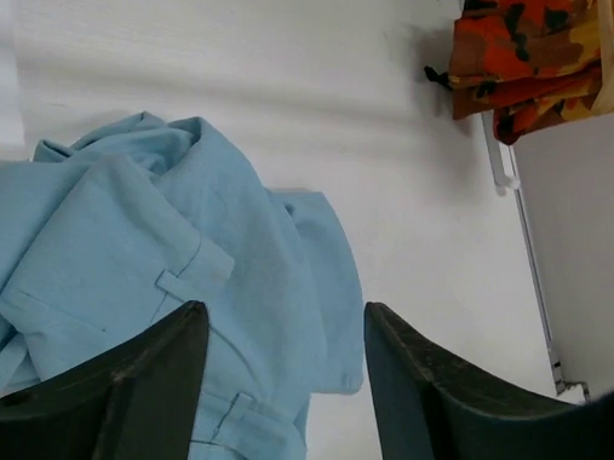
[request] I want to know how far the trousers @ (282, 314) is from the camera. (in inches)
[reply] 16.2 inches
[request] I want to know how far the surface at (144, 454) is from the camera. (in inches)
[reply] 3.4 inches
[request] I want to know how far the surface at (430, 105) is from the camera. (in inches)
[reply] 28.2 inches
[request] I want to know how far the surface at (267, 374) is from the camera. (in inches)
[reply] 15.9 inches
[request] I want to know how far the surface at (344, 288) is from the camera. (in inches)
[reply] 19.8 inches
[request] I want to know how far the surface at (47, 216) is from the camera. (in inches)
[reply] 11.9 inches
